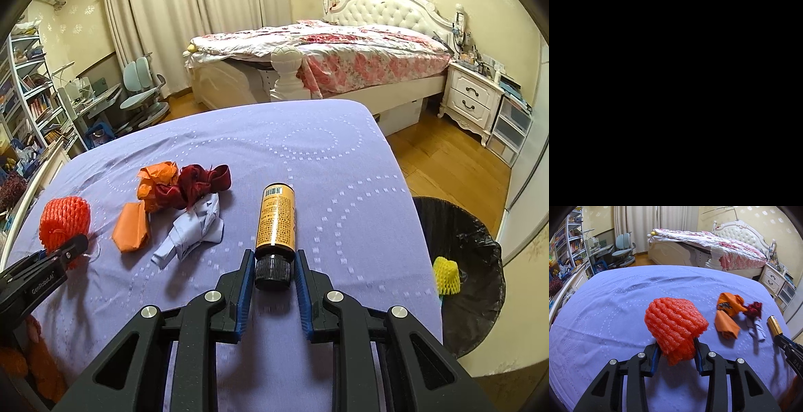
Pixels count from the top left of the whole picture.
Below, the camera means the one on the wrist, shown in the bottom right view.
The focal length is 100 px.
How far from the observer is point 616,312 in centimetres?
16.8

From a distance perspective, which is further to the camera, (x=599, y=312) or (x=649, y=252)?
(x=649, y=252)

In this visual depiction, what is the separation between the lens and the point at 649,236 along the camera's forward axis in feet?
4.827

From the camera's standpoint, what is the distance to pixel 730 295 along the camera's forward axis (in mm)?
155

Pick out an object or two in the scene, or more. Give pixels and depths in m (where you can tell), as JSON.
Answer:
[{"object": "purple bedspread", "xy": [612, 304], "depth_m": 0.181}, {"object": "red foam fruit net", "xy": [674, 323]}]

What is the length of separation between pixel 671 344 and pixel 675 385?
6.2 cm

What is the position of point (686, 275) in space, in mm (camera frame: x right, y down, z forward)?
(26, -104, 256)

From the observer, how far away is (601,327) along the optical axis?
142 millimetres

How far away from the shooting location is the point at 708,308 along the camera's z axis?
17.8 centimetres

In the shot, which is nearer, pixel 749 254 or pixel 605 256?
pixel 749 254

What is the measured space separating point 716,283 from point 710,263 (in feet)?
1.478

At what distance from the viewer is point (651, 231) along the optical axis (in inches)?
72.29

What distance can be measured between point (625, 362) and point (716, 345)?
0.393 feet

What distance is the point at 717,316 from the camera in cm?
14.8

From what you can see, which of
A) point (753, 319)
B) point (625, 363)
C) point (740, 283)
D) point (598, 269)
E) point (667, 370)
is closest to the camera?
point (625, 363)

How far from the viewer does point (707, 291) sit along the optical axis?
0.696ft

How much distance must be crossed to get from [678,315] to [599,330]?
155mm

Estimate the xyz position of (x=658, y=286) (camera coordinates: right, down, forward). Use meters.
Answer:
(-0.044, -0.062, 0.222)
